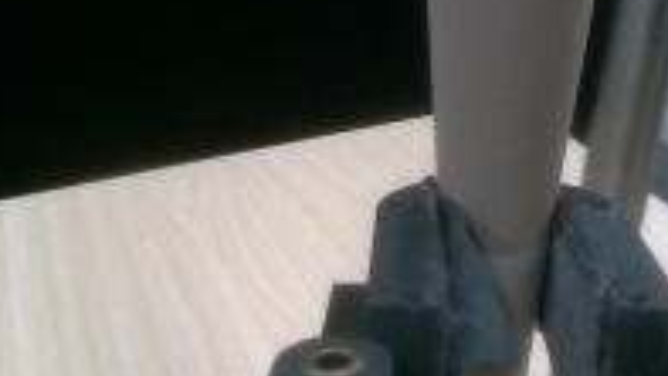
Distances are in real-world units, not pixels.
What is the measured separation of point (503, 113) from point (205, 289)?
44.0cm

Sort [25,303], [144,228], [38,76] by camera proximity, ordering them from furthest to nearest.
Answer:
[38,76], [144,228], [25,303]

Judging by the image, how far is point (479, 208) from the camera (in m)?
0.089

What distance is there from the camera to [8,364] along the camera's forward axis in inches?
17.88

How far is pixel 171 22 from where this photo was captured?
91.4 cm

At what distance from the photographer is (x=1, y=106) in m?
0.946

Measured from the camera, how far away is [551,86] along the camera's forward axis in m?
0.079

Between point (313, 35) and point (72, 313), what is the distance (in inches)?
21.42

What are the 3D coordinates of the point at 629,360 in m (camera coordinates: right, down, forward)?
(0.030, 0.018, 0.071)

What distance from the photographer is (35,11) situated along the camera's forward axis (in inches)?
35.27

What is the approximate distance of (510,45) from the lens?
7.7 centimetres

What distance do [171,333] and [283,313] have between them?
0.069 metres

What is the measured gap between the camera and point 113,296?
19.67 inches

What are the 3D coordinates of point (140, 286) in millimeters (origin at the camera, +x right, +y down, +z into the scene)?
(-126, 65, 507)

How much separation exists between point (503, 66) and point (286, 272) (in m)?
0.443

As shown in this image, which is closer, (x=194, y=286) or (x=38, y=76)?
(x=194, y=286)

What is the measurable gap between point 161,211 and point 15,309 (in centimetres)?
12.7

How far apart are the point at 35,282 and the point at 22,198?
11.0 cm

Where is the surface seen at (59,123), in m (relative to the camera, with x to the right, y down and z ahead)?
(-0.334, -0.079, 0.956)

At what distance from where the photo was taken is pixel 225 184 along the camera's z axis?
611 mm

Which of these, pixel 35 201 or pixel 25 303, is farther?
pixel 35 201

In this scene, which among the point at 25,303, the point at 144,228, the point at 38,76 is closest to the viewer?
the point at 25,303
